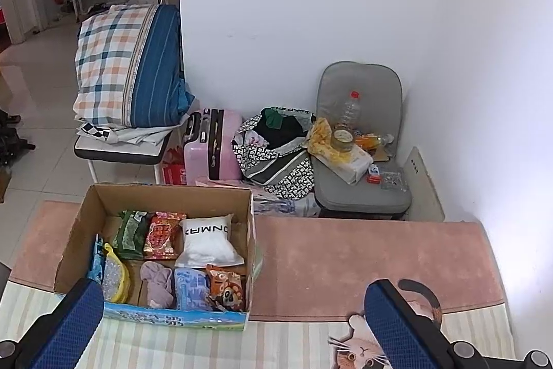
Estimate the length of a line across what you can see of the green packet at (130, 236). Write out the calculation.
Actual size ≈ 10.3 cm
Edge pixels: (126, 259), (136, 210)
Size in the image = √((136 - 126)² + (259 - 210)²) = 50 px
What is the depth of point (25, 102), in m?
2.287
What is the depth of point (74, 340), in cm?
8.3
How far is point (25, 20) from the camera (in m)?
3.225
